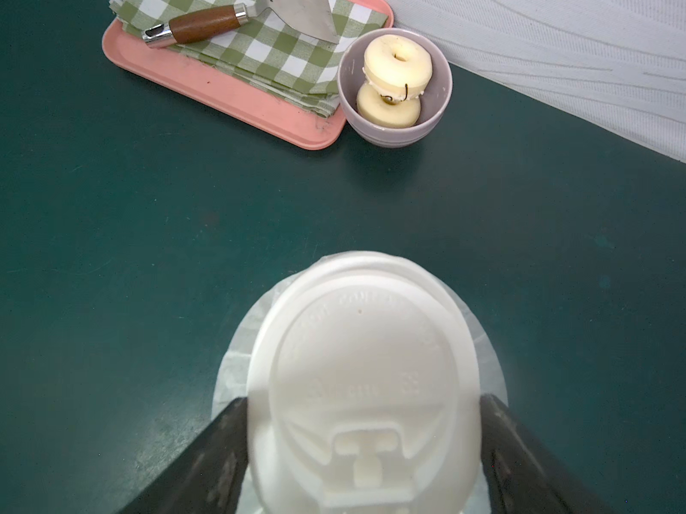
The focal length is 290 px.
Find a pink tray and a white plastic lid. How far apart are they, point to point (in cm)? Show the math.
Pink tray: at (174, 70), depth ≈ 36.2 cm
White plastic lid: at (365, 425), depth ≈ 9.2 cm
Offset in the image plane ≈ 35.1 cm
Depth offset = 36.2 - 9.2 = 27.0 cm
Distance = sqrt(offset in the image plane^2 + depth offset^2) = sqrt(35.1^2 + 27.0^2) = 44.3 cm
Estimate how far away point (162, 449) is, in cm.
26.6
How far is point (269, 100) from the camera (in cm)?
35.9
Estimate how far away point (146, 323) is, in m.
0.293
